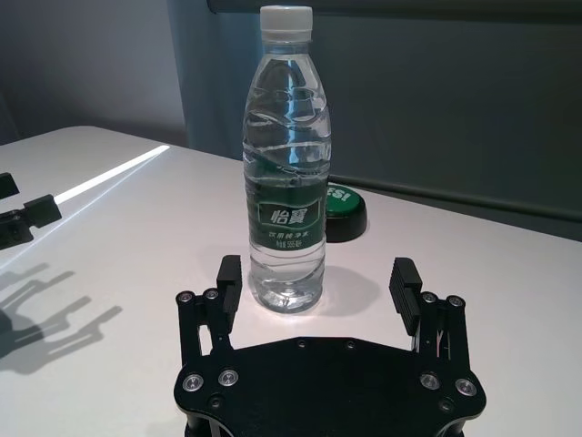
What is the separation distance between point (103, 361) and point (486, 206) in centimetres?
76.0

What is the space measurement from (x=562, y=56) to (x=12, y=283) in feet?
3.246

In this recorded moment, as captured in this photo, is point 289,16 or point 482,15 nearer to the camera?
point 289,16

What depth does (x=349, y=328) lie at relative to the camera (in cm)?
29.7

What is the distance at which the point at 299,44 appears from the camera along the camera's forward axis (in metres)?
0.217

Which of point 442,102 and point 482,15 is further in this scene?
point 442,102

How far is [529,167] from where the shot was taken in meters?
0.852

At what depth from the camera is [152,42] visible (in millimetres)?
617

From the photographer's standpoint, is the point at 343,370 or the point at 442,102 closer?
the point at 343,370

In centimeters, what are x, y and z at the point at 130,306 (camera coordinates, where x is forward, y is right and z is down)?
(31.4, -14.3, 7.4)

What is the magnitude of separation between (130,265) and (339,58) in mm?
750

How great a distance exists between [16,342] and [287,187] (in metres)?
0.247

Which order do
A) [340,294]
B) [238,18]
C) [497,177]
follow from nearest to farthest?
[340,294] → [238,18] → [497,177]

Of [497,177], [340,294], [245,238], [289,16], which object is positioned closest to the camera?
[289,16]

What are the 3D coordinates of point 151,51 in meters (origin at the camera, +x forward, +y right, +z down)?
(0.627, -0.250, -0.301)

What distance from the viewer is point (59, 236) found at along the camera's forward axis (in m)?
0.403

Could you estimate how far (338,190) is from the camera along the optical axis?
41.5cm

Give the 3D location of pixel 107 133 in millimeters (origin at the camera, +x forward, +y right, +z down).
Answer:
(697, -363, -174)

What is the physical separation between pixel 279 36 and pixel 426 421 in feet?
0.676

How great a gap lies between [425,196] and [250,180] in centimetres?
63.0

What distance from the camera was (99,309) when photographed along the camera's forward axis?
310mm

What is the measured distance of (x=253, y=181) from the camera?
0.253 metres

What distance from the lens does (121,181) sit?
52.1 centimetres
